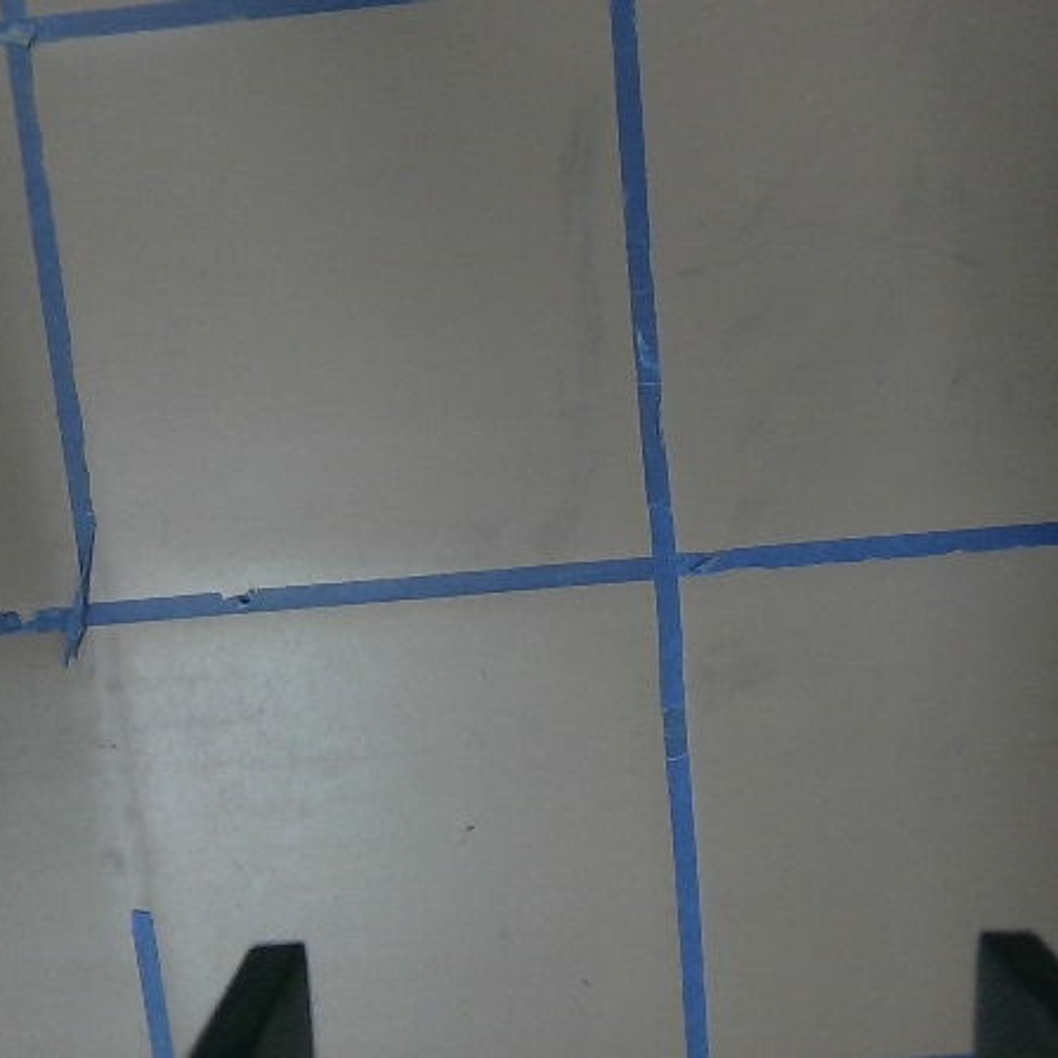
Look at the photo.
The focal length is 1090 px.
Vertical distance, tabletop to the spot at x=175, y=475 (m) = 0.000
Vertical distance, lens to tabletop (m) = 0.459
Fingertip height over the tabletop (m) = 0.311
